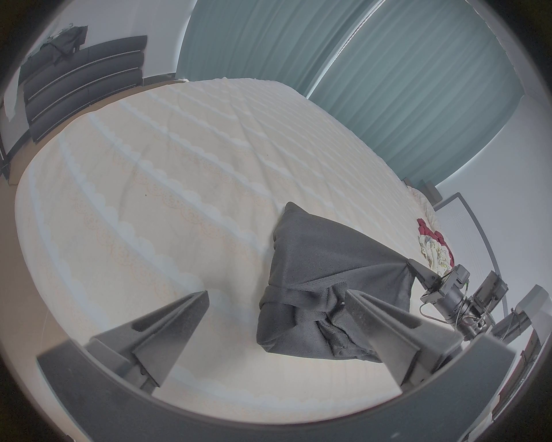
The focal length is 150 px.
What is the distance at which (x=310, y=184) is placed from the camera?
289mm

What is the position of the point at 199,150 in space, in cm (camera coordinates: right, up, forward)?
(-11.6, 10.8, 20.2)

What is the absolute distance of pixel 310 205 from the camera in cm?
25.5

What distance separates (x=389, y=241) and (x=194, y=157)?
487mm

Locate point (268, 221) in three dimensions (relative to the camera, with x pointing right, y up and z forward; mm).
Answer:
(-9, 0, 197)

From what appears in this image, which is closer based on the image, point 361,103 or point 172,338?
point 172,338

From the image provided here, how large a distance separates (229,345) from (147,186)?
0.19 m

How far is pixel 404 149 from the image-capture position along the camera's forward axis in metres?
1.16

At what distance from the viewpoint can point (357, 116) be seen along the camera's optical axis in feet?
3.67

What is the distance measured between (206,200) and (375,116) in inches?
65.12

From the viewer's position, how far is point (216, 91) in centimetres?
34.8

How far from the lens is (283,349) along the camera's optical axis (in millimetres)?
115

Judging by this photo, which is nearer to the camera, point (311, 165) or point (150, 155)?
point (150, 155)

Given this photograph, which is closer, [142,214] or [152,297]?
[152,297]

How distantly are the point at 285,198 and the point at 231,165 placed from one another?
0.10m

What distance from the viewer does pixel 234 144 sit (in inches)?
9.68

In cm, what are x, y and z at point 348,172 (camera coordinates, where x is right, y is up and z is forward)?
(23.5, 15.7, 43.8)

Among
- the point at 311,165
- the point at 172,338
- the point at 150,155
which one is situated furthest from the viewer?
the point at 311,165

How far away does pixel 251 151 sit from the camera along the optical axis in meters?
0.26

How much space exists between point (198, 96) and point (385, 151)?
170.8 centimetres

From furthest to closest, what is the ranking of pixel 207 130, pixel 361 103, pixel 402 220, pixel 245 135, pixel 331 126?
pixel 361 103, pixel 331 126, pixel 402 220, pixel 245 135, pixel 207 130

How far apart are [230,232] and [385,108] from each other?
1.69 meters

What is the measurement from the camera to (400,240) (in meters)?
0.40
